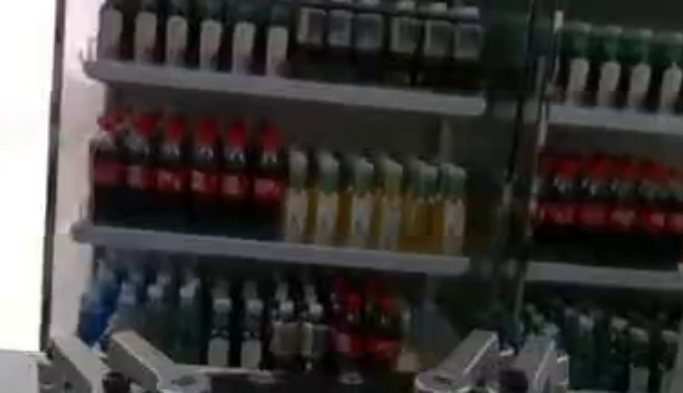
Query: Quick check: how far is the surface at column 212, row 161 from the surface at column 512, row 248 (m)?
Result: 0.65 m
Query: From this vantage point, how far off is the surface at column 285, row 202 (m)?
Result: 1.33 m
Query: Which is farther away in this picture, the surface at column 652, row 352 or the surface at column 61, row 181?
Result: the surface at column 652, row 352
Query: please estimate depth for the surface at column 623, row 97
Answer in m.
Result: 1.47 m
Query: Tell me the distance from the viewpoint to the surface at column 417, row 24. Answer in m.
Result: 1.36 m
